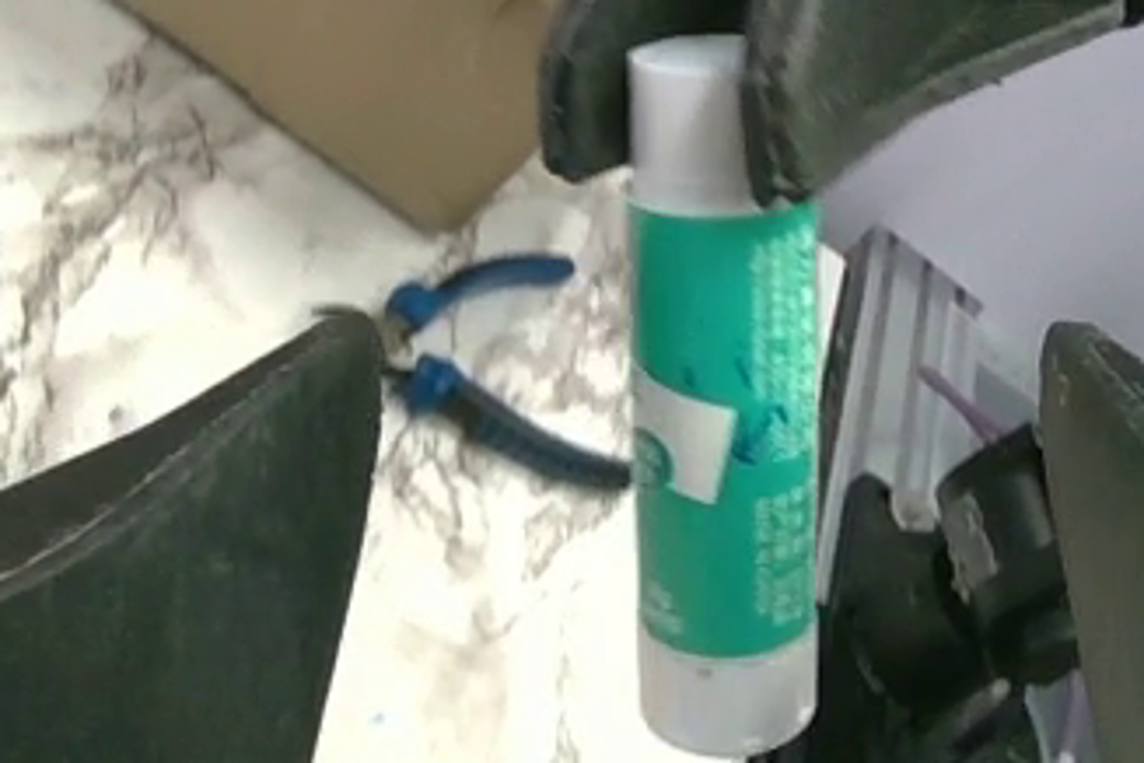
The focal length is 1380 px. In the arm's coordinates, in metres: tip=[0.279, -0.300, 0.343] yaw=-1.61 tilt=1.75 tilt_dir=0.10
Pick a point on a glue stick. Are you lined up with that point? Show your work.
Glue stick: at (725, 264)
Where the gripper would land if lowered straight down: below the image
Error right in the image ≈ -0.011 m
Error up in the image ≈ -0.009 m, ignoring height (the point only appears above the landing spot because of the viewpoint)
Image right, in the arm's axes = (cos(yaw), sin(yaw)) = (cos(-1.61), sin(-1.61)) = (-0.039, -0.999)
Image up, in the arm's axes = (-sin(yaw), cos(yaw)) = (0.999, -0.039)
Move = error right · image right + error up · image up = -0.011 · (-0.039, -0.999) + (-0.009) · (0.999, -0.039) = (-0.009, 0.011) m
Goal = tip + move = (0.279, -0.300) + (-0.009, 0.011) = (0.270, -0.289) m
Distance to move = √((-0.009)² + 0.011²) = 0.014 m
Lined up (within 0.02 m)? 0.014 < 0.02, so yes
